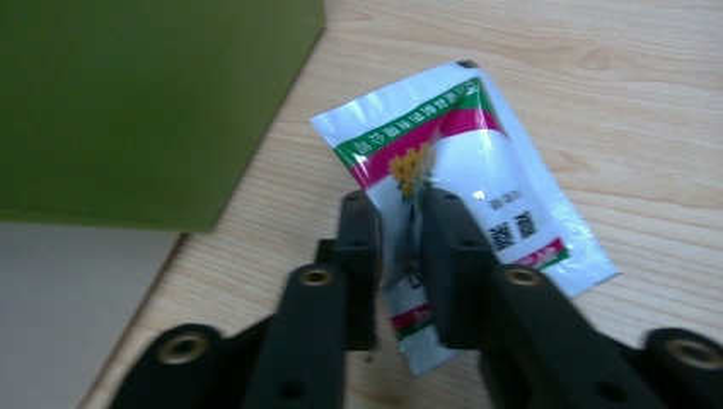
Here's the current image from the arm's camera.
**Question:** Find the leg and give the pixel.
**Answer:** I don't see the leg anywhere in the frame.

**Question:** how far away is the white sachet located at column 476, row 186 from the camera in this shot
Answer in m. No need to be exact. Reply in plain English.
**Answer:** The picture puts the white sachet located at column 476, row 186 at a depth of 0.10 metres.

